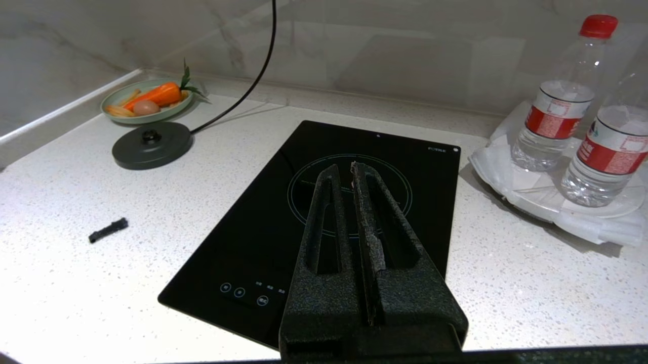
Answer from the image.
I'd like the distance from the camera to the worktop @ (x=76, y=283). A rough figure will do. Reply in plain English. Close to 406 mm.
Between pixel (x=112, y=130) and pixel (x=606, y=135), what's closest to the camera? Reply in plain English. Pixel (x=606, y=135) is nearer.
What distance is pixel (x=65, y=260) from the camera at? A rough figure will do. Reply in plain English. Close to 434 mm.
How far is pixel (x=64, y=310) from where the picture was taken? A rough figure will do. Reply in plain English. The camera is 381 mm from pixel (x=64, y=310).
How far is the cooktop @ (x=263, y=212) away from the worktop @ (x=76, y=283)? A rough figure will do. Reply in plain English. Approximately 248 mm.
